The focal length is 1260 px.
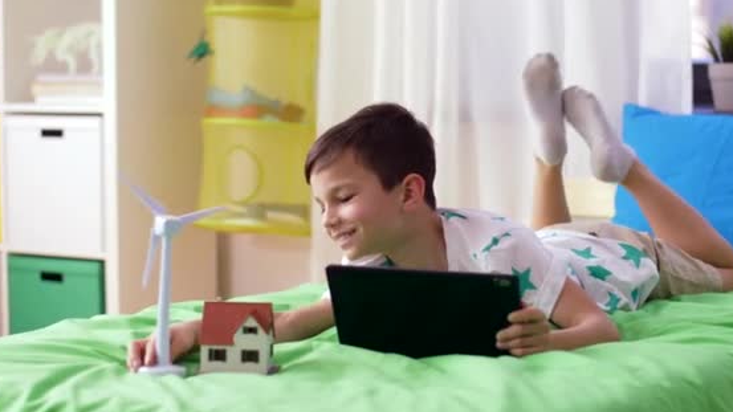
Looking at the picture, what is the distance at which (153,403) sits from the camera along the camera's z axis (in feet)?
4.30

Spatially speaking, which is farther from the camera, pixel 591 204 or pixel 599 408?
pixel 591 204

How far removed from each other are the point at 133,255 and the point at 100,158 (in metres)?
0.27

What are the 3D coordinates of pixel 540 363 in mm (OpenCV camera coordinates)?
(208, 189, 1510)

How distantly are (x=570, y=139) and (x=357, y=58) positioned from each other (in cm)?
63

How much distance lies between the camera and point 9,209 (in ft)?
11.1

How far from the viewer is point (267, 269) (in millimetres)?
3608

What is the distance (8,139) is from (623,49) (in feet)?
5.35

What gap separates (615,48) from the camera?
2.87 meters

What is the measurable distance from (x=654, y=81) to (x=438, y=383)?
1596 millimetres

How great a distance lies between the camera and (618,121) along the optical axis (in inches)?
114

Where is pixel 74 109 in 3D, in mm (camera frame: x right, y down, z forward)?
(-751, -249, 3243)

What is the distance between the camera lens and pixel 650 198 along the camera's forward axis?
2.28 m

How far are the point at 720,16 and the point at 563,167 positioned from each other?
0.59 m

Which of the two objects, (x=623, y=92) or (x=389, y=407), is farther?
(x=623, y=92)

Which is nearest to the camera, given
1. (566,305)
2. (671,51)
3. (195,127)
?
(566,305)

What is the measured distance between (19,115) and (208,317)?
6.59 feet

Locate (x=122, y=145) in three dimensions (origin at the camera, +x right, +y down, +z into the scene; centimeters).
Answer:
(-63, -16, 324)

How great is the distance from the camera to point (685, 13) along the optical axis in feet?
9.12

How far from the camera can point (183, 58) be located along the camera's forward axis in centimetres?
348

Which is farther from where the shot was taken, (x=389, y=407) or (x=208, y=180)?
(x=208, y=180)

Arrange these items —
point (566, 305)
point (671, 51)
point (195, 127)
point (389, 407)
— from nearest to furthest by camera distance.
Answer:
point (389, 407) < point (566, 305) < point (671, 51) < point (195, 127)

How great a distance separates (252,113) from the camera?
3.19m
